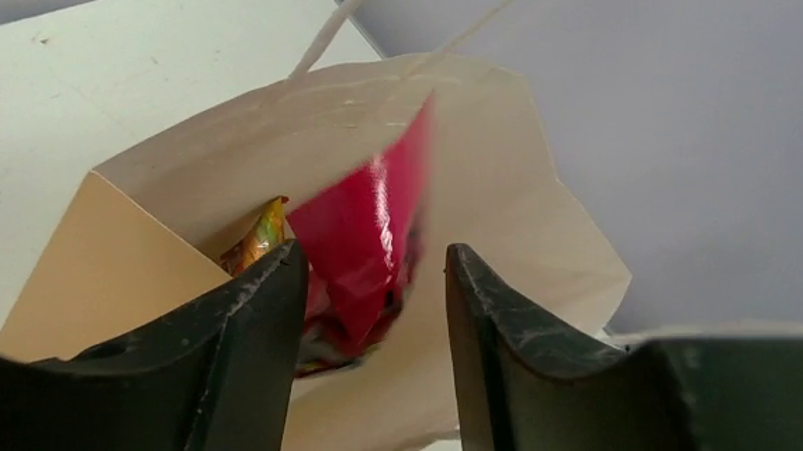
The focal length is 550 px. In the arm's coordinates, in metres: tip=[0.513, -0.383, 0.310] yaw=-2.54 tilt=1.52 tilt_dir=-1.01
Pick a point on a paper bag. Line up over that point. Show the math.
Paper bag: pixel (139, 229)
Spot straight below the gripper: (119, 434)
Error right in the picture ≈ -0.053 m, ignoring height (the point only appears right of the landing spot because of the viewpoint)
Error up in the picture ≈ 0.012 m
Picture right, in the arm's axes = (cos(yaw), sin(yaw)) = (cos(-2.54), sin(-2.54)) = (-0.824, -0.566)
Picture up, in the arm's axes = (-sin(yaw), cos(yaw)) = (0.566, -0.824)
Move = error right × picture right + error up × picture up = -0.053 × (-0.824, -0.566) + 0.012 × (0.566, -0.824) = (0.050, 0.020) m
Target = tip + move = (0.513, -0.383) + (0.050, 0.020) = (0.563, -0.363) m
Length of the move = √(0.050² + 0.020²) = 0.054 m
Lined up before the move (within 0.02 m)? 0.054 ≥ 0.02, so no
